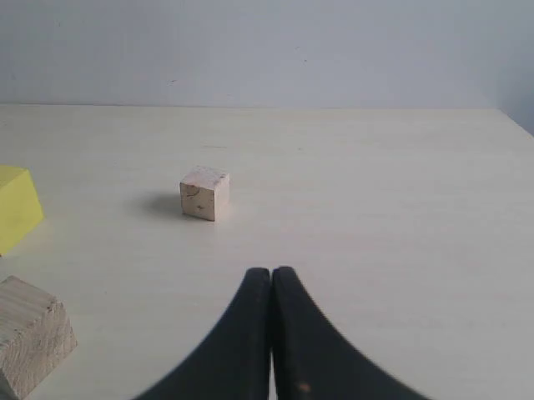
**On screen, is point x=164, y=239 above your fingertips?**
yes

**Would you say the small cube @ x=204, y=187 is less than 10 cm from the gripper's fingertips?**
no

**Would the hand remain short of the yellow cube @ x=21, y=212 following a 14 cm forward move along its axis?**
yes

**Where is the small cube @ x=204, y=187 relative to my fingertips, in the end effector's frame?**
left: 6.0 cm / down: 7.6 cm / forward: 28.9 cm

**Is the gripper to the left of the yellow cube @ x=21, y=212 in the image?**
no

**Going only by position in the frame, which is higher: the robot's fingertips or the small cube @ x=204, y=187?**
the small cube @ x=204, y=187

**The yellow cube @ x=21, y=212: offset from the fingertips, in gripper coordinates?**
left: 23.5 cm / down: 9.2 cm / forward: 26.8 cm

